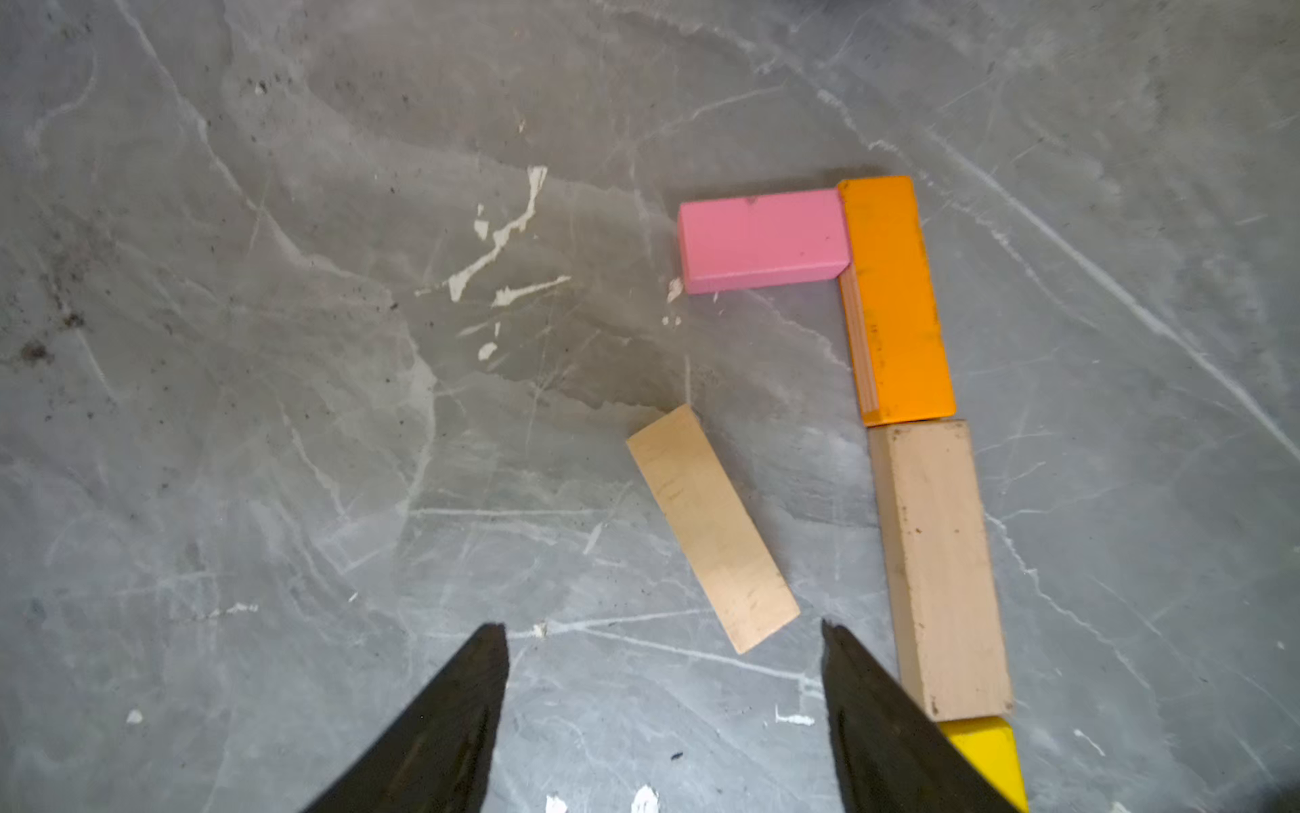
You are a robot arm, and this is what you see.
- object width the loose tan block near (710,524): 1.0 inches
